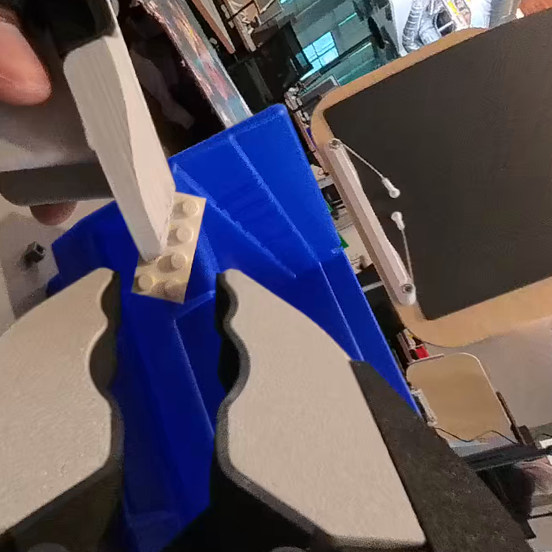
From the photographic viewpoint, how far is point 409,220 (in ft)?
1.91

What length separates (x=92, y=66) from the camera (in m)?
0.11

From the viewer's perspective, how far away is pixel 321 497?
0.07m

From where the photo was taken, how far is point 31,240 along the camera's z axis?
0.809 ft

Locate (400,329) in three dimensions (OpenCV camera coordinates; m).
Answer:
(0.853, 0.410, 3.737)

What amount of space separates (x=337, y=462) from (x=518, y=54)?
67.2 centimetres

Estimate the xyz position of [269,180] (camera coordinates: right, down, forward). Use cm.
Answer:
(-0.7, -5.0, 25.8)

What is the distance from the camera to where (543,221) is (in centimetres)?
58.0

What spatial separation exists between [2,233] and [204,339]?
0.13m

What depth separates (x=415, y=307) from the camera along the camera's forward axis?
1.860ft

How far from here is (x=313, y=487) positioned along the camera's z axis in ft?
0.23

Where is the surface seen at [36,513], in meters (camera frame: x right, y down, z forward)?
(-0.033, 0.033, 0.057)

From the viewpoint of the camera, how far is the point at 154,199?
0.12 meters

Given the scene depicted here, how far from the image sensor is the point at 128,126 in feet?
0.37
